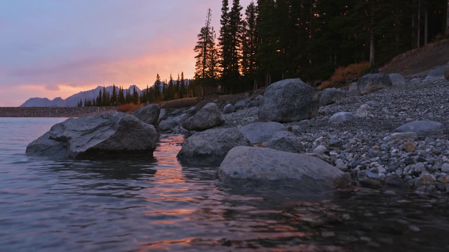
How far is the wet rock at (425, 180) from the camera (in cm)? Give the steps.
Edges: (414, 180), (436, 180)
Physical span: about 36.7 cm
Apparent span = 436 - 414 = 22 px
Focal length: about 300 px
Distance = focal length * physical span / apparent span = 300 * 36.7 / 22 = 500.5 cm
